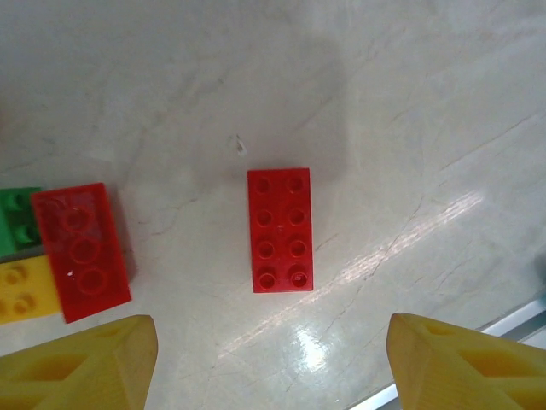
need width of the red lego located at column 279, row 192
Use cm. Leave out the unit. 3.1
Depth to the red lego located at column 279, row 192, please. Use cm. Leave out the unit. 16.8
Where along the depth axis is the green block, counting from the camera, in cm? Leave out the unit. 16.1
